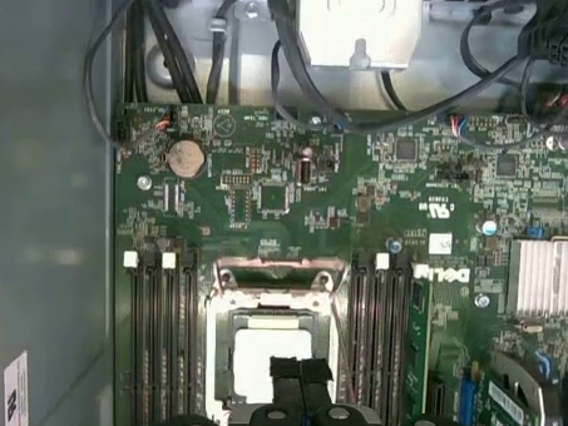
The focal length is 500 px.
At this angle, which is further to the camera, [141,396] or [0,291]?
[141,396]

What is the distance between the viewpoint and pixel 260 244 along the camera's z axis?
28.6 centimetres

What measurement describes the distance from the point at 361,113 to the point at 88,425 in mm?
223

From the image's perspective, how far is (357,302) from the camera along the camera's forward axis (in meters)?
0.29

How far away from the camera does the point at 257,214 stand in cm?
28.4

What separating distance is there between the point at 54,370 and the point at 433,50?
260mm

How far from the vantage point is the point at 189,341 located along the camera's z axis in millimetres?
289

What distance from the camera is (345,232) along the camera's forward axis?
28.7 centimetres

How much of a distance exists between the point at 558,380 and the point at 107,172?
0.29m

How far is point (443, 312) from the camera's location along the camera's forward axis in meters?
0.29

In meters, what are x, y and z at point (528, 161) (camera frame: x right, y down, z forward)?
(0.141, -0.030, 0.287)

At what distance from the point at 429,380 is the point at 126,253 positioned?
0.623 feet

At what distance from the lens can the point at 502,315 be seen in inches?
11.69

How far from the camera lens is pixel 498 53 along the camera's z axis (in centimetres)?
29.3

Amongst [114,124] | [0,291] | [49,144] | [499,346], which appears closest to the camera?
[0,291]

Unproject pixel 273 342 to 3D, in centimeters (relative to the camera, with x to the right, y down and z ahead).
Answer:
(-0.6, 7.3, 28.4)

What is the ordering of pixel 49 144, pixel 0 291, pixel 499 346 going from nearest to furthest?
1. pixel 0 291
2. pixel 49 144
3. pixel 499 346

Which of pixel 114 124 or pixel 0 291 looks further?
pixel 114 124

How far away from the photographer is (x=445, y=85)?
0.962 feet

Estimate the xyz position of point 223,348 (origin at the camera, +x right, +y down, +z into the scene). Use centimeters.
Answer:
(-3.5, 7.8, 28.9)

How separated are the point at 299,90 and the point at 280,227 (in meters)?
0.08

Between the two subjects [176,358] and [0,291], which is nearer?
[0,291]

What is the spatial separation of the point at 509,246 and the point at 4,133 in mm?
264
